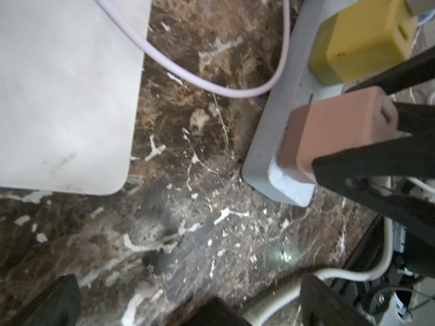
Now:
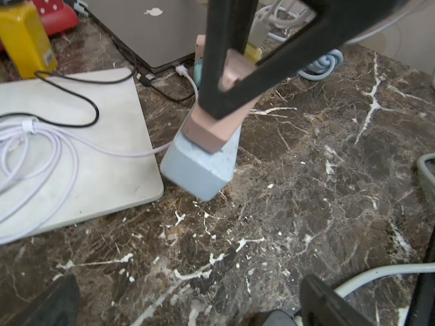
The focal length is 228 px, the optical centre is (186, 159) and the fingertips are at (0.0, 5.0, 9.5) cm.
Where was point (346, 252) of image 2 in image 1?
[305, 246]
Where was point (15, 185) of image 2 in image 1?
out of view
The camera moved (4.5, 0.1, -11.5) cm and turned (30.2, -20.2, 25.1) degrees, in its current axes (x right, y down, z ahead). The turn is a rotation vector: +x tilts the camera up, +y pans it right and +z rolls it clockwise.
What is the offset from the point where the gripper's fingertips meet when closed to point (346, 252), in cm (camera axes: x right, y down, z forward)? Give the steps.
Same point in image 1: (305, 246)
Lens distortion: small
With the camera's turn undone = (305, 246) rotated by (-30.2, 20.2, -25.1) degrees = (646, 367)
Disparity in x = 646 - 346 = 300 px
Pixels from centre = 646 - 186 = 460 px
Depth = (focal length × move right - pixels from centre × move ahead) / disparity = (228 × 4.5 - 460 × (-11.5)) / 300 = (1026 - (-5290)) / 300 = 6316 / 300 = 21.1 cm
Right of the camera ≈ 14.9 cm
Down from the camera ≈ 8.2 cm
From the fingertips = (right, down, depth) - fingertips = (14.9, 8.2, 21.1) - (0.0, 5.0, 9.5) = (14.9, 3.2, 11.6) cm
Between the fingers? no
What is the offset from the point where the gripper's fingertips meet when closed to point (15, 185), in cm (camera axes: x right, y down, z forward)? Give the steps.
Same point in image 1: out of view, so can't triangulate
Depth by eye ≈ 22.0 cm
Right of the camera = (x - centre x) × depth / focal length = (15 - 186) × 22.0 / 228 = -16.5 cm
Down from the camera = (y - centre y) × depth / focal length = (185 - 159) × 22.0 / 228 = 2.5 cm
From the fingertips = (right, down, depth) - fingertips = (-16.5, 2.5, 22.0) - (0.0, 5.0, 9.5) = (-16.5, -2.5, 12.5) cm
Between the fingers? no
